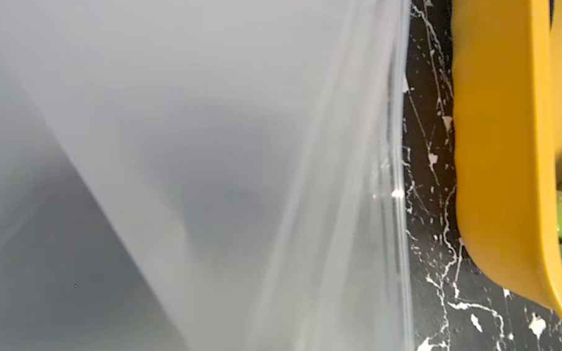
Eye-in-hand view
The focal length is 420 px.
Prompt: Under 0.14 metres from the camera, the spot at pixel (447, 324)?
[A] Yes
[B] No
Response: [B] No

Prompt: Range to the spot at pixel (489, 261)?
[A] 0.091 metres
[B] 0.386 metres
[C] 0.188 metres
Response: [C] 0.188 metres

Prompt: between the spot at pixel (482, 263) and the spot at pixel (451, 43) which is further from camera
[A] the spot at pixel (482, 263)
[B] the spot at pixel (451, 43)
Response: [B] the spot at pixel (451, 43)

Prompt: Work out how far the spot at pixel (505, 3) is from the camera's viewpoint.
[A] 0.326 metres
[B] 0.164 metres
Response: [B] 0.164 metres

